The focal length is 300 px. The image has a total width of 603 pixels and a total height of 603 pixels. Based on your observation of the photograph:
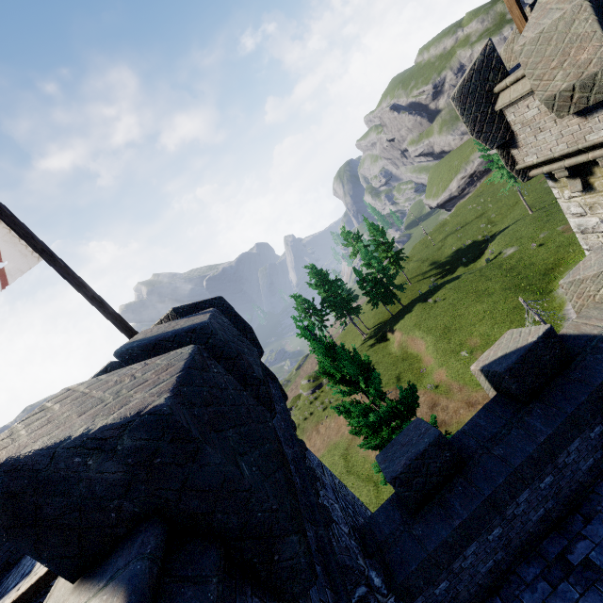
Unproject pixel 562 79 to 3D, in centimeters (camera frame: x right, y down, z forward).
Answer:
(506, -431, 586)

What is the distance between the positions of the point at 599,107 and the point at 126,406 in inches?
375

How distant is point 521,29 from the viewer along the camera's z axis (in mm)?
7008

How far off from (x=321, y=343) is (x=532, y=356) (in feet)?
23.0

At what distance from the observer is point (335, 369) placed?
38.8 feet

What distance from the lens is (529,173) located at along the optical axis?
8367 millimetres

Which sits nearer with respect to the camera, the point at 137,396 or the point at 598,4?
the point at 137,396

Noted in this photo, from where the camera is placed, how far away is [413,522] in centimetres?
567

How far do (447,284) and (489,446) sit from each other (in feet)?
111

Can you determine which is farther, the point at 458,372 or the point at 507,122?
the point at 458,372

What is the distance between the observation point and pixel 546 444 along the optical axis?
5332 millimetres

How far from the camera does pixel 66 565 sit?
1.84 metres

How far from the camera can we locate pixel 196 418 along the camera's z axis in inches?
77.0

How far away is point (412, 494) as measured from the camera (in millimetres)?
5664

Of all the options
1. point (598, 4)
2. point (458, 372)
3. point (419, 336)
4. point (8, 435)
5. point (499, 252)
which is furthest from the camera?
point (499, 252)

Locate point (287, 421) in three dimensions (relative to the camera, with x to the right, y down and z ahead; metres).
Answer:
(-0.27, 2.35, 5.91)

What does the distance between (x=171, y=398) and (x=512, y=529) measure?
680 centimetres

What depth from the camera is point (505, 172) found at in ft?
119

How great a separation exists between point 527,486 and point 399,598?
294 centimetres

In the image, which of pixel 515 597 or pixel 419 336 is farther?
pixel 419 336

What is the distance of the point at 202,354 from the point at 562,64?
8206mm

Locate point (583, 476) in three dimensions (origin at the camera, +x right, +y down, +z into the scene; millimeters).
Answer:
(5276, 3268, 5637)

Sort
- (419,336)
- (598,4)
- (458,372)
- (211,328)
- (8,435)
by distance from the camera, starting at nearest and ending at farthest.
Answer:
(8,435)
(211,328)
(598,4)
(458,372)
(419,336)
